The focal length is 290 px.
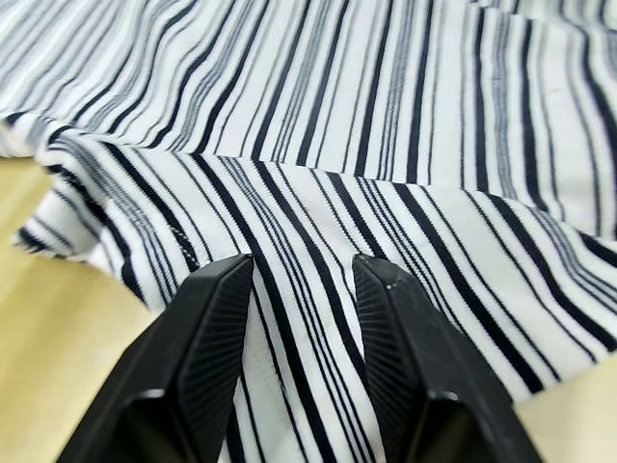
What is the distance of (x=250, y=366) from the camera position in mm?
96

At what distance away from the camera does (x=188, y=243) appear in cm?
11.1

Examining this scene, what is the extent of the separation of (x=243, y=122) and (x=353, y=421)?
132 millimetres

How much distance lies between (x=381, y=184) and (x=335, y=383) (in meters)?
0.079

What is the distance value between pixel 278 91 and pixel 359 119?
0.044m

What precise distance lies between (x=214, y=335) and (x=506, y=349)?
0.091m

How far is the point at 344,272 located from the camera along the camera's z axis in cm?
10.9

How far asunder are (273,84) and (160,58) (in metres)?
0.064

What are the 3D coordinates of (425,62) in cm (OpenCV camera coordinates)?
(5.8, -9.3, 14.8)

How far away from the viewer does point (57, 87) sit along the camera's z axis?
14.9 cm

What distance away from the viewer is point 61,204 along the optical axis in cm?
10.8

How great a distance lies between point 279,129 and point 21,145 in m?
0.112

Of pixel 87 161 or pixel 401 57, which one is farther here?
pixel 401 57

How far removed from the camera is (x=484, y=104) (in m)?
0.137

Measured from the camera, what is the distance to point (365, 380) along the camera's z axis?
93 millimetres

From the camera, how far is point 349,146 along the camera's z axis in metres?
0.133

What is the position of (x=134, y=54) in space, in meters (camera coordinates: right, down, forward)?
(-0.095, -0.104, 0.157)

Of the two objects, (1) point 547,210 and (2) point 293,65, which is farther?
(2) point 293,65

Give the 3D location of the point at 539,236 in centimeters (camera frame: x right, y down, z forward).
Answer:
(8.2, -0.4, 10.5)

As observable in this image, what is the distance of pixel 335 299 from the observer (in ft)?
0.342
